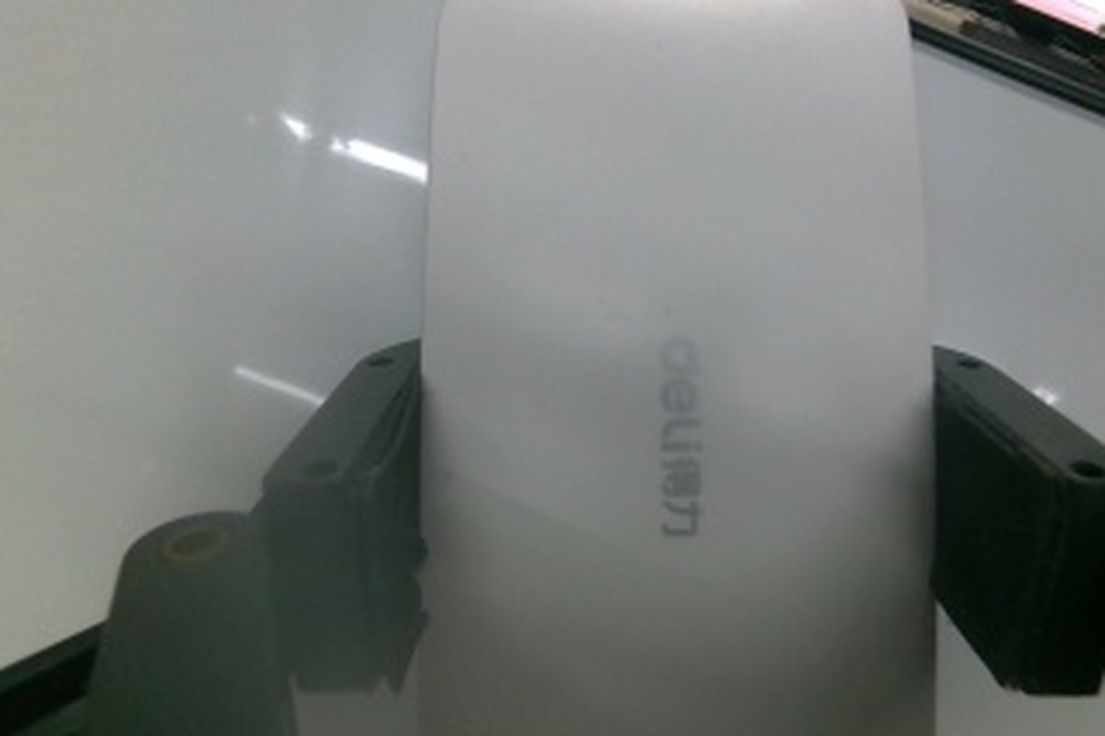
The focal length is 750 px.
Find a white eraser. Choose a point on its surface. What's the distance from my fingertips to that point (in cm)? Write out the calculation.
Where the fingertips would meet: pixel (655, 388), depth ≈ 11.2 cm
White eraser: pixel (681, 354), depth ≈ 8.7 cm
Forward = object depth - fingertip depth = 8.7 - 11.2 = -2.5 cm
Right of the fingertips ≈ 0.1 cm
Down from the fingertips ≈ -0.5 cm
Distance = √(forward² + right² + down²) = √((-2.5)² + 0.1² + (-0.5)²) = 2.6 cm
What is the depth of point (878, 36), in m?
0.091
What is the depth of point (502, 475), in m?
0.087
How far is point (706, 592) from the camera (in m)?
0.085
